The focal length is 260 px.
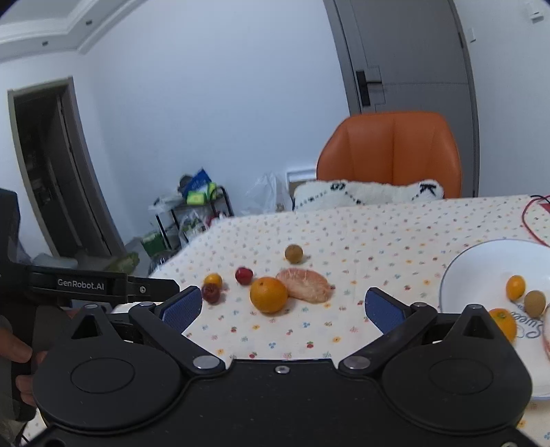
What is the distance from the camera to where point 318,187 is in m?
0.795

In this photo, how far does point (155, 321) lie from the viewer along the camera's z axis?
2.86 inches

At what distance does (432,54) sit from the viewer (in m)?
1.114

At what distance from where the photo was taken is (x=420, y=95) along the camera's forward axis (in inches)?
50.02

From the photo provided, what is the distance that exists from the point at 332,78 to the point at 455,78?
821 millimetres

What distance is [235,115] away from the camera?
1.649 metres

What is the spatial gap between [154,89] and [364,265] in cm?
212.7

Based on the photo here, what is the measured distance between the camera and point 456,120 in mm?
1264

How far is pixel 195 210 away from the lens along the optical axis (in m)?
1.840

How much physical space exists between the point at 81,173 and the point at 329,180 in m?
2.615

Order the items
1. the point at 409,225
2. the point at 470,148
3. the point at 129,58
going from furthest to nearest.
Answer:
1. the point at 129,58
2. the point at 470,148
3. the point at 409,225

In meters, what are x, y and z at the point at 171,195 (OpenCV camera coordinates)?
(-0.884, -0.253, 1.918)

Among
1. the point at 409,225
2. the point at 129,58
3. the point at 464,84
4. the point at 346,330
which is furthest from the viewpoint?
the point at 129,58

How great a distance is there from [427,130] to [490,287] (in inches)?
22.44

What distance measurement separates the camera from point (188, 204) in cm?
183.3

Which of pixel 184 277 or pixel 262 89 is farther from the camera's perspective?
pixel 262 89

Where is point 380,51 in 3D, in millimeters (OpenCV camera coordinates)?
(603, -1075, 1209)

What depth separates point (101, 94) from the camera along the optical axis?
1785mm

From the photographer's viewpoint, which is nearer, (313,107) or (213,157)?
(313,107)

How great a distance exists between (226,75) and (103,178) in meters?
1.677

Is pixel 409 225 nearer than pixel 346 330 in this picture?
No

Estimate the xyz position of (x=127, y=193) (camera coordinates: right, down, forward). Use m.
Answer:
(-1.567, -0.343, 2.243)

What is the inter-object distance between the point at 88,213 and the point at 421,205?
3.011 m
